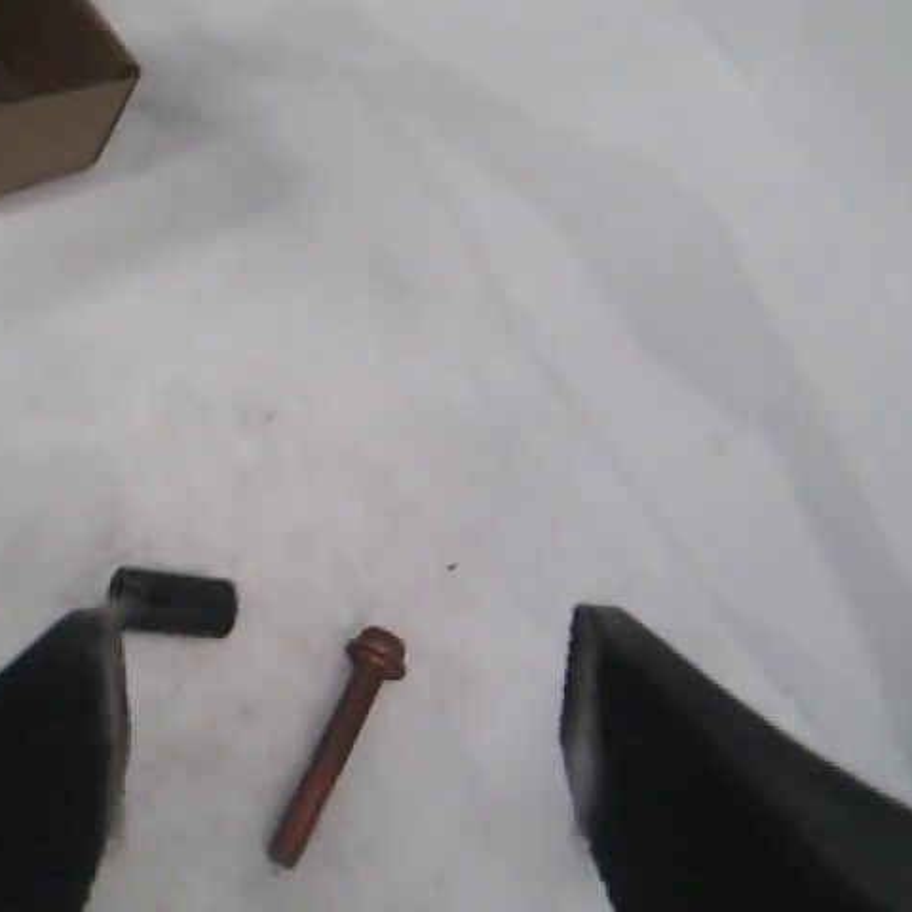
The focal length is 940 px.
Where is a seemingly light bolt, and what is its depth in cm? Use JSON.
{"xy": [335, 751], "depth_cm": 26.0}
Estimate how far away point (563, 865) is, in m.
0.289
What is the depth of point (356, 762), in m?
0.269
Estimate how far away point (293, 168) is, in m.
0.346
